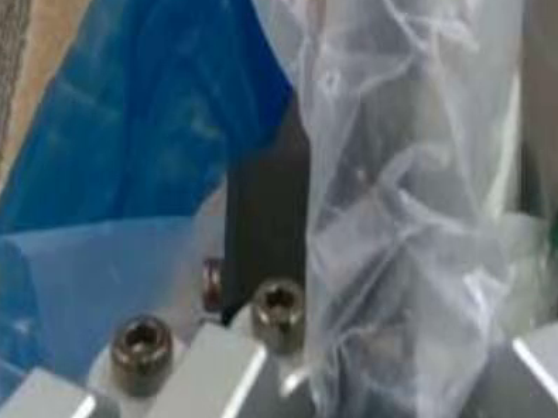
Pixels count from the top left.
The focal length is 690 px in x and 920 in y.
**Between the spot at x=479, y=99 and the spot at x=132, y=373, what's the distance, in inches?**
About 2.2 in apart.

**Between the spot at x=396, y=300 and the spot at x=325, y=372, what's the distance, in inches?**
About 0.5 in apart.

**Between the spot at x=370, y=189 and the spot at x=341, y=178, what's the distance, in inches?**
About 0.2 in apart.

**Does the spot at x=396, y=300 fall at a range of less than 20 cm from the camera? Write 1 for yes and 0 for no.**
1

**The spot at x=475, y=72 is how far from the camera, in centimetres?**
The spot at x=475, y=72 sits about 9.4 cm away.

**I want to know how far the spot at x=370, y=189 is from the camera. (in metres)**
The spot at x=370, y=189 sits about 0.094 m away.

